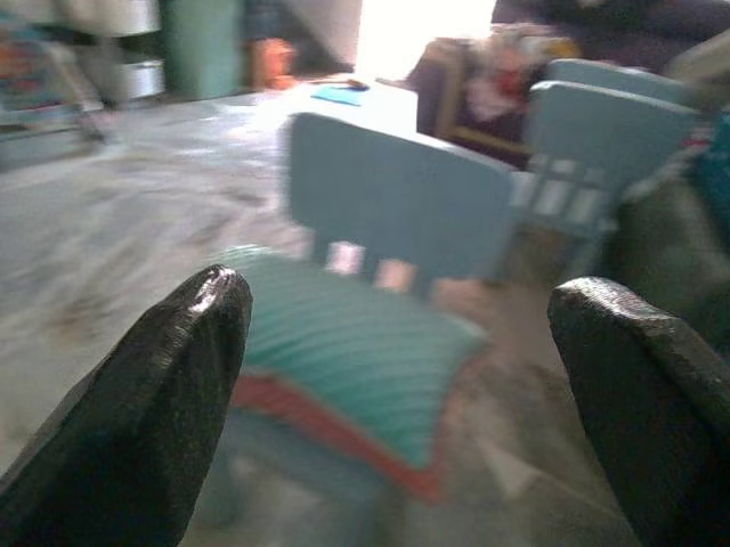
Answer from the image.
depth to the surface at x=284, y=360 (inches) = 22.1
the surface at x=619, y=365 distance from viewpoint (inches) = 3.0
extra depth of the surface at x=338, y=373 over the surface at x=227, y=382 (inches) = 17.8
depth reading for the surface at x=168, y=402 (inches) = 2.5
the surface at x=164, y=419 range from camera (inches) = 2.5
the surface at x=364, y=263 → the surface at x=619, y=365 length (inches) = 27.3
camera range to the surface at x=364, y=263 (inches) = 30.3
